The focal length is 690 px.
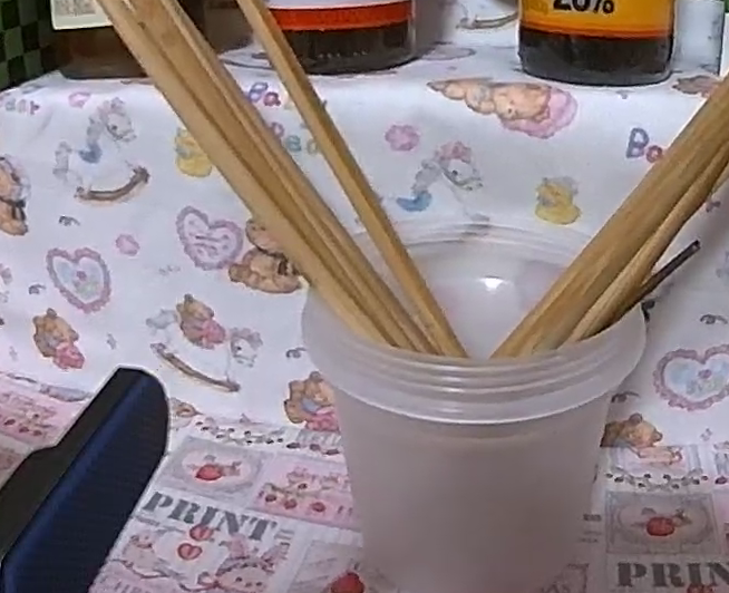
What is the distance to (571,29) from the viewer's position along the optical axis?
0.21 meters

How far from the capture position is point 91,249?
277mm

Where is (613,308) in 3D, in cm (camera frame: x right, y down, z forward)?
(6.3, 0.4, 16.7)

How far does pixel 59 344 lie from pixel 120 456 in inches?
9.40

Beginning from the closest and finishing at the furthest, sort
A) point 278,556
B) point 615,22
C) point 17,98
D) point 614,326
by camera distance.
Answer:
point 614,326, point 615,22, point 278,556, point 17,98

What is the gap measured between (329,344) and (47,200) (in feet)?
0.55

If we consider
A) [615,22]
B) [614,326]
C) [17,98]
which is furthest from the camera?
[17,98]

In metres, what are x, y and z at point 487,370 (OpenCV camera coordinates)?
(0.027, 0.017, 0.153)

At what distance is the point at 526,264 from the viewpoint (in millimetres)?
233

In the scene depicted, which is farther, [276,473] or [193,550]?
[276,473]

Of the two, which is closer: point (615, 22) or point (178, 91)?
point (178, 91)

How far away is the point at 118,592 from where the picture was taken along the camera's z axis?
0.695 feet

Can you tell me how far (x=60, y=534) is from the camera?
0.256 feet

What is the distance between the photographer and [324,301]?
0.18 m

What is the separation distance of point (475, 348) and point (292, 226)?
78 millimetres

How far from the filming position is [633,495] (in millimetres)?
242

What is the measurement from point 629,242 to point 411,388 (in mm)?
69

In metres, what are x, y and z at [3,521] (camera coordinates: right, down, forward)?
(-0.045, 0.029, 0.073)

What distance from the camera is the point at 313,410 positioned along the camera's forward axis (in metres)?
0.29

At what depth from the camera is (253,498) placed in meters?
0.26

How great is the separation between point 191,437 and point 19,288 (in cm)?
10.9

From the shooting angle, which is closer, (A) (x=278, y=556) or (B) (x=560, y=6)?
(B) (x=560, y=6)

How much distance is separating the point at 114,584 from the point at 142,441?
0.15 meters
